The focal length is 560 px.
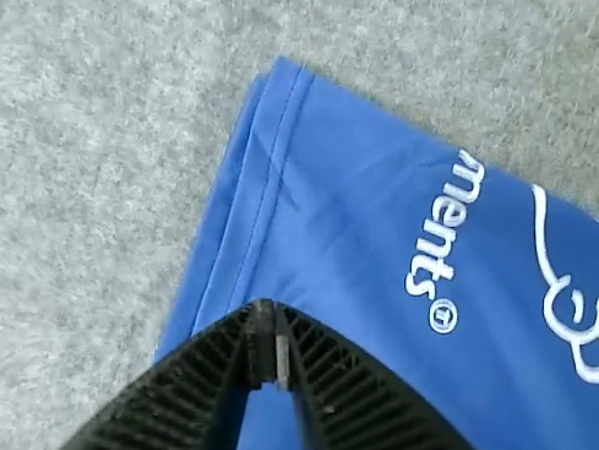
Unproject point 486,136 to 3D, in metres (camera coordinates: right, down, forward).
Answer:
(0.076, -0.036, 0.227)

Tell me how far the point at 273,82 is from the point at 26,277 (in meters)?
0.127

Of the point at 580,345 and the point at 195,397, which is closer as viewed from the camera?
the point at 195,397

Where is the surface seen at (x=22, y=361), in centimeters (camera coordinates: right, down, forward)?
(-11.4, 5.6, 22.9)

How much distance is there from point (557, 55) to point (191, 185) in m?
0.156

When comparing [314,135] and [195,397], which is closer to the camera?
[195,397]

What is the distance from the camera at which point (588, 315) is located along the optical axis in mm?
231

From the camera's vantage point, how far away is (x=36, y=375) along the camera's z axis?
0.754ft

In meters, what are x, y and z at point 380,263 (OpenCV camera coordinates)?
(0.033, 0.016, 0.230)

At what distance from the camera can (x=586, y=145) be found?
22.8cm

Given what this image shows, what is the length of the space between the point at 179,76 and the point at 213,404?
0.521 feet

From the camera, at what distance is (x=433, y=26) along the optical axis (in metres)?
0.223

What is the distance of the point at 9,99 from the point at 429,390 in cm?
20.7

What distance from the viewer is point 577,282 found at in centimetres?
23.1

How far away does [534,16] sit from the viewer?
223mm

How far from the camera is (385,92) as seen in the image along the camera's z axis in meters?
0.225

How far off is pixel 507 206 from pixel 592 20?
80 mm

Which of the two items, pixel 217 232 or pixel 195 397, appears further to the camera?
pixel 217 232

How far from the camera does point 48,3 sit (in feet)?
0.719

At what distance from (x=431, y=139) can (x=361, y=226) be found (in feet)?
0.146

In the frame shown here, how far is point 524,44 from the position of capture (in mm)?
224
